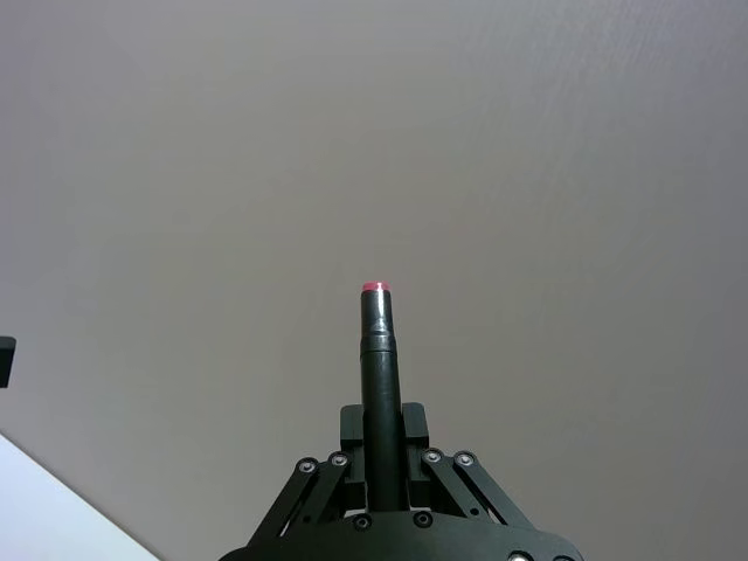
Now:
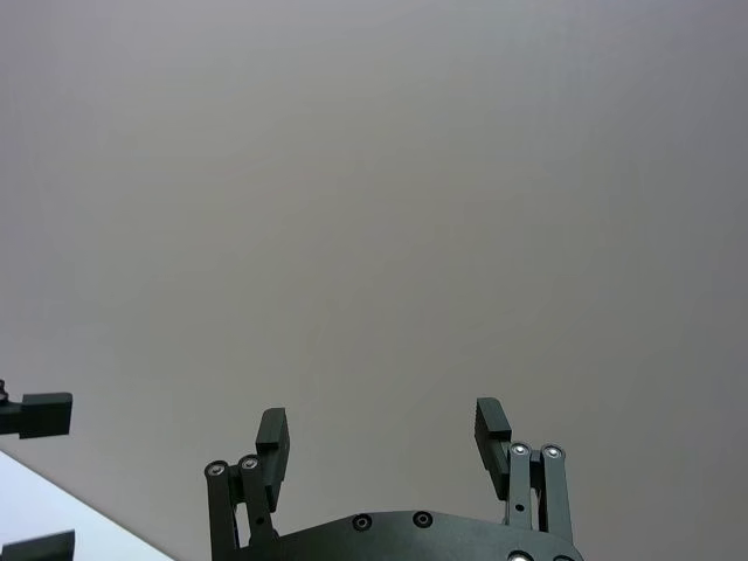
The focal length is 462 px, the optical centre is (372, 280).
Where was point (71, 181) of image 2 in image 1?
[54, 103]
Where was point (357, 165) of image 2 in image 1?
[380, 121]
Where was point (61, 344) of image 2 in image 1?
[24, 284]
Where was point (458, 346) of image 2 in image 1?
[471, 337]
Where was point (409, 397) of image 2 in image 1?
[408, 388]
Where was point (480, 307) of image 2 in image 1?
[502, 297]
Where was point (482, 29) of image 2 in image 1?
out of view
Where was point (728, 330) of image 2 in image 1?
out of view
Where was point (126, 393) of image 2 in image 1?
[92, 346]
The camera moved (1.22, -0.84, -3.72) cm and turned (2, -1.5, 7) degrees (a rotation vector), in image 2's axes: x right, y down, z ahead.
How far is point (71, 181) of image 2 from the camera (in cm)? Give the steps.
Match in image 1: (54, 103)
Lens distortion: small
Without the rotation = (54, 103) rotated by (-2, 1.5, -7) degrees = (57, 162)
Parallax in y = 162 − 181 = -19 px
Pixels from centre = 162 − 280 = -118 px
Depth = (focal length × move down − pixels from centre × move ahead) / parallax = (462 × (-0.84) − (-118) × (-3.72)) / (-19) = (-388.08 − 438.96) / (-19) = -827.04 / (-19) = 43.5 cm
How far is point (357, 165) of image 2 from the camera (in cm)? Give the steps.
Match in image 1: (380, 121)
Lens distortion: small
Without the rotation = (380, 121) rotated by (-2, 1.5, -7) degrees = (374, 138)
Parallax in y = 138 − 165 = -27 px
Pixels from centre = 138 − 280 = -142 px
Depth = (focal length × move down − pixels from centre × move ahead) / parallax = (462 × (-0.84) − (-142) × (-3.72)) / (-27) = (-388.08 − 528.24) / (-27) = -916.32 / (-27) = 33.9 cm
